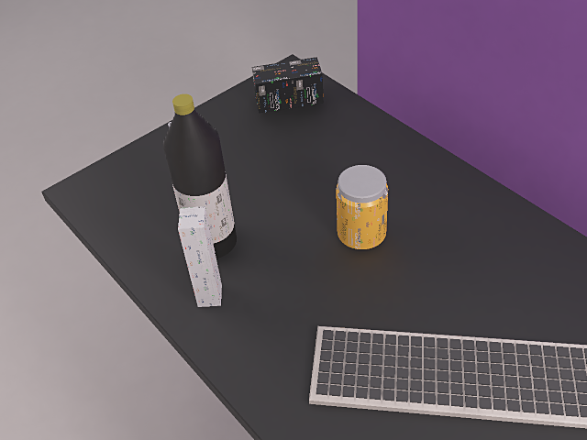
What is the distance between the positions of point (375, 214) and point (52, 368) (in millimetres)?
1100

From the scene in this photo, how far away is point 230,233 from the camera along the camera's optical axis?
49.92 inches

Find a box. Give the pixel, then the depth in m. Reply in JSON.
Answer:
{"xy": [288, 84], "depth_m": 1.510}

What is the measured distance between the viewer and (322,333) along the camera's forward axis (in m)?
1.147

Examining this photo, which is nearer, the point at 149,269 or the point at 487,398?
the point at 487,398

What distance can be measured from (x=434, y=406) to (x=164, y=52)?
7.059ft

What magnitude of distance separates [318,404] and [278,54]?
76.85 inches

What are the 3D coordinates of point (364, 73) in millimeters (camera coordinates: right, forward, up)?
(179, 1883, 369)

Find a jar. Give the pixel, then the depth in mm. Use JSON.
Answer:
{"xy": [361, 206], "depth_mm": 1195}

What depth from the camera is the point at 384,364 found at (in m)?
1.100

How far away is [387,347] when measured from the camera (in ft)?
3.671

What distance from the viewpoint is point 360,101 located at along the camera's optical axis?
61.23 inches

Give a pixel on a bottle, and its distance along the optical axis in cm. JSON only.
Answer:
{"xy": [200, 171], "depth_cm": 113.4}

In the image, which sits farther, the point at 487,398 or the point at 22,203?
the point at 22,203

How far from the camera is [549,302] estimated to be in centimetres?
118.0

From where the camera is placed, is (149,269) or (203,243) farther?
(149,269)

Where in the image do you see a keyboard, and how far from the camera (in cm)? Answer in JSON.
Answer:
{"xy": [470, 378], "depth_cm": 107.7}

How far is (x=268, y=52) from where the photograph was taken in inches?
111.14

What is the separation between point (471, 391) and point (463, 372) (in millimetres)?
34

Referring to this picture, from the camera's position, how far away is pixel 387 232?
51.19 inches

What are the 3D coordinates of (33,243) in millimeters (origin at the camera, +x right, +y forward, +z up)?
(-787, 2216, -71)
